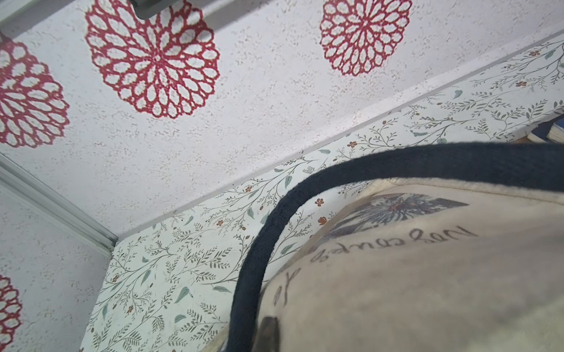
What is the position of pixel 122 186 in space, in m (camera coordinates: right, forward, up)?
(-0.366, 0.577, -0.025)

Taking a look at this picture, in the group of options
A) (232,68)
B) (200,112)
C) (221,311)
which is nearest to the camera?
(221,311)

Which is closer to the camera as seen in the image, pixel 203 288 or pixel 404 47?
pixel 203 288

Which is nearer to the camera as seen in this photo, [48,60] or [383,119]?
[48,60]

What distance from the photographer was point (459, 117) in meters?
0.458

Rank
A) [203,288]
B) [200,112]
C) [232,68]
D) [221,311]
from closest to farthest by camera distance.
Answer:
[221,311] < [203,288] < [232,68] < [200,112]

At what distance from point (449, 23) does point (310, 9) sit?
0.269 metres

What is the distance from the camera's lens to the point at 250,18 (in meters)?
0.429

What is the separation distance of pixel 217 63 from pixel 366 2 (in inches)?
10.82

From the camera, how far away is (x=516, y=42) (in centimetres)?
52.1

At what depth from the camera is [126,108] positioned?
1.569 ft

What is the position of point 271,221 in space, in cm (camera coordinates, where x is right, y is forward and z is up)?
(-0.5, 11.2, -2.0)

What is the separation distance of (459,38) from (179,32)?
51.9cm

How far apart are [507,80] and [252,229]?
21.28 inches

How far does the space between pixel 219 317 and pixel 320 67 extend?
0.454m

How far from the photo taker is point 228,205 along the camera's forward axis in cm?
55.1

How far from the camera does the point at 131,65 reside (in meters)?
0.439

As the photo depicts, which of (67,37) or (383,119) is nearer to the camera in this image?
(67,37)

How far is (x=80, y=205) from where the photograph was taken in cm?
58.6

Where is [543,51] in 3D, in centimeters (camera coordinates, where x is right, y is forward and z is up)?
(49.0, 47.9, 21.6)

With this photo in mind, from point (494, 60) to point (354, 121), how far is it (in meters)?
0.305

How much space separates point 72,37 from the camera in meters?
0.401

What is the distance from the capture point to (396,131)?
1.627ft
